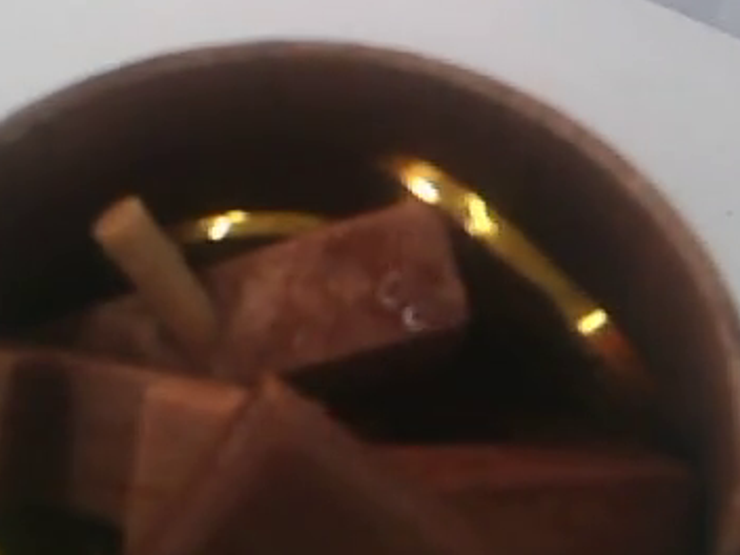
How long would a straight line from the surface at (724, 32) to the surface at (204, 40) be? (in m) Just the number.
0.308
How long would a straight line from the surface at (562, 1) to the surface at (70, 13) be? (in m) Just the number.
0.272
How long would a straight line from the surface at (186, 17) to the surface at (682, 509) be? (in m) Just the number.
0.489
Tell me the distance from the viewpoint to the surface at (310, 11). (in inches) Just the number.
21.6
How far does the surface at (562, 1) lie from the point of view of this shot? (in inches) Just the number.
23.1
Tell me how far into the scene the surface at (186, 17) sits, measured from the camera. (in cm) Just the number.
53.2
